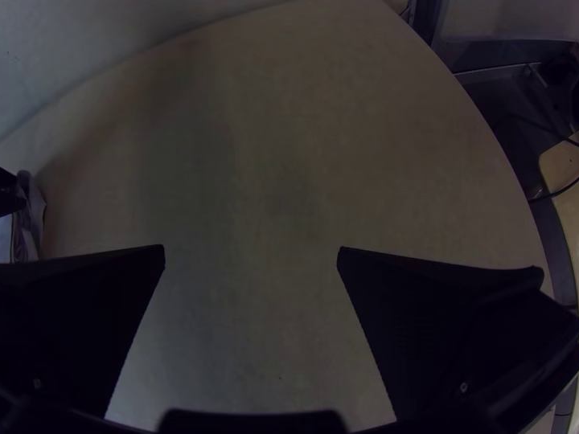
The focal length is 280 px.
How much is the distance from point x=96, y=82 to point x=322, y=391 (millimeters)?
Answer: approx. 519 millimetres
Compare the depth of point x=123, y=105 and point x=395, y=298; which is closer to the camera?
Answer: point x=395, y=298
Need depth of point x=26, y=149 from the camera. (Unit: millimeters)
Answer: approx. 313 millimetres
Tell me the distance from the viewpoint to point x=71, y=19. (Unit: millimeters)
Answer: approx. 240 millimetres
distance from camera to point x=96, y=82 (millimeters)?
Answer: approx. 333 millimetres
